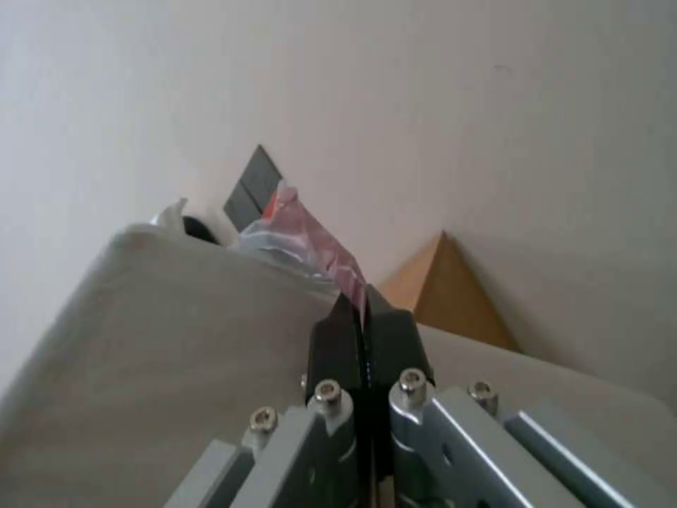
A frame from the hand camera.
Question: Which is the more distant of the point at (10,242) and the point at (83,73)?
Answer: point at (10,242)

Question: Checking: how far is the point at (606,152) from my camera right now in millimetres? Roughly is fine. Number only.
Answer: 454

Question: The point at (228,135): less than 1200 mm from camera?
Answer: yes

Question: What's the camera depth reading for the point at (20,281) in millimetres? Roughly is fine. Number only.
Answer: 1510

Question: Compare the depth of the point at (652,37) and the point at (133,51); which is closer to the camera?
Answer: point at (652,37)

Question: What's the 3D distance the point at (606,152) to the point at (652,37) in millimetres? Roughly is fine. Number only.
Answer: 104

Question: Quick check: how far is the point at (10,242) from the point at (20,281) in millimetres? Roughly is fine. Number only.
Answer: 150

